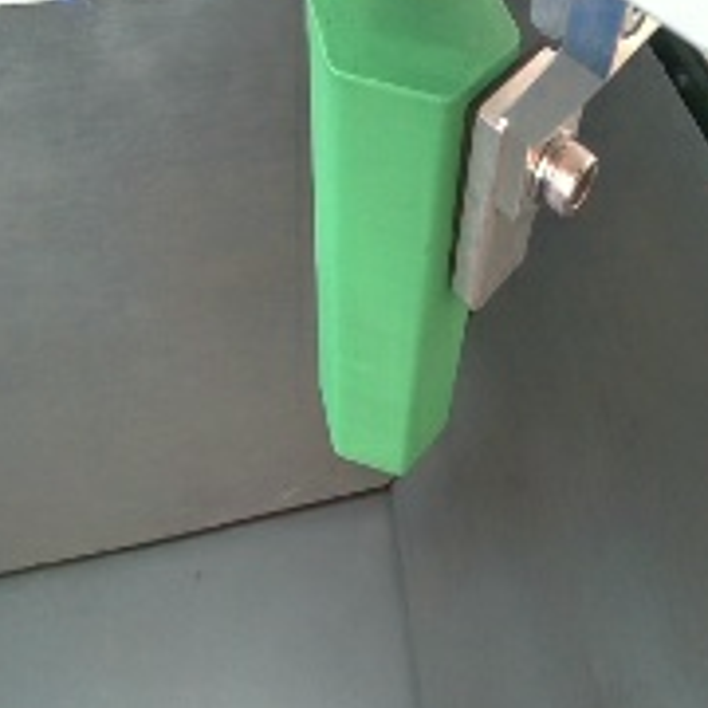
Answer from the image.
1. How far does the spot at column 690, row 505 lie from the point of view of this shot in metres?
Roughly 0.220 m.
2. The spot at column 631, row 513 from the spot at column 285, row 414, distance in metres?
Roughly 0.172 m.
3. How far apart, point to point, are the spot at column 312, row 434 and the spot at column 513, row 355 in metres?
Roughly 0.109 m.
